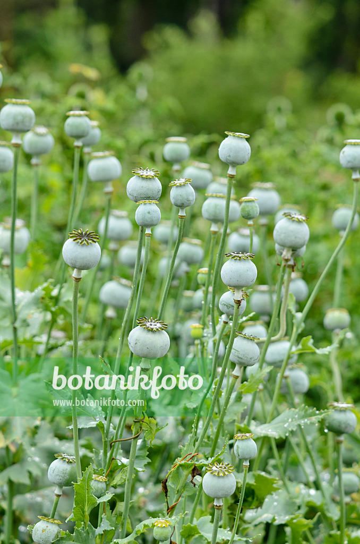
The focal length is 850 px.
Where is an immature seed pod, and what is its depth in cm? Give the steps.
Location: (149, 339)
Opposite edges: (139, 317), (157, 358)
Span in pixels = √((157 − 139)² + (358 − 317)²) = 45 px
Physical span ≈ 4.8 cm
Distance = focal length × physical span / span in pixels = 850 × 4.8 / 45 = 90.7 cm
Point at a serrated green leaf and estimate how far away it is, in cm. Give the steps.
Location: (290, 422)
Opposite edges: (254, 434), (331, 410)
Span in pixels = √((331 − 254)² + (434 − 410)²) = 81 px
Physical span ≈ 10.6 cm
Distance = focal length × physical span / span in pixels = 850 × 10.6 / 81 = 111.2 cm
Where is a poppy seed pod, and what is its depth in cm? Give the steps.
Location: (82, 249)
Opposite edges: (79, 270), (86, 228)
Span in pixels = √((86 − 79)² + (270 − 228)²) = 43 px
Physical span ≈ 4.7 cm
Distance = focal length × physical span / span in pixels = 850 × 4.7 / 43 = 92.9 cm
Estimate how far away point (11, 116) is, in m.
1.213
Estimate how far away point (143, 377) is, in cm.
98.6
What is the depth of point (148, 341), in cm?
92.9
